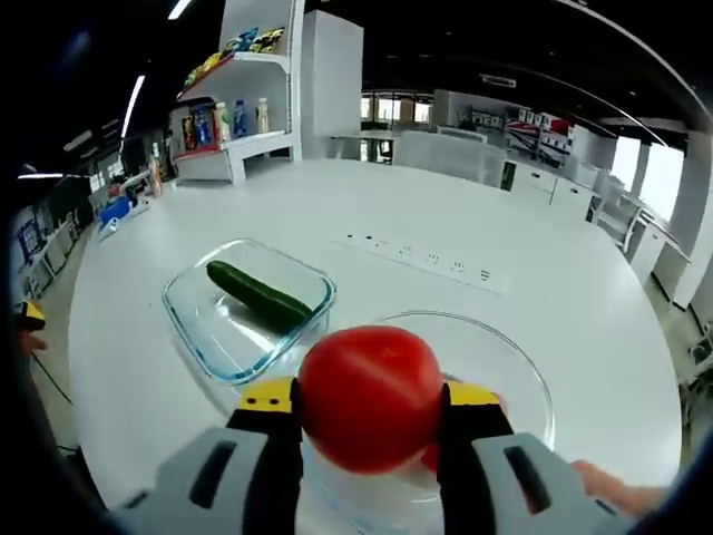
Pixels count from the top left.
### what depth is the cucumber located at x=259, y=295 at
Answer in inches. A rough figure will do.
The camera is 9in from the cucumber located at x=259, y=295.

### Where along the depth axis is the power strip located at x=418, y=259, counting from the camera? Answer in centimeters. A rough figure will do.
Estimated at 35cm.

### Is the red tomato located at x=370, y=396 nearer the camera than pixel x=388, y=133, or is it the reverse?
That's the red tomato located at x=370, y=396.

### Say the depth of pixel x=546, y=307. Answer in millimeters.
The depth is 265mm.

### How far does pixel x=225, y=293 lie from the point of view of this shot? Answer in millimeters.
About 279mm.

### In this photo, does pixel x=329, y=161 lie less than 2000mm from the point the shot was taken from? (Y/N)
Y

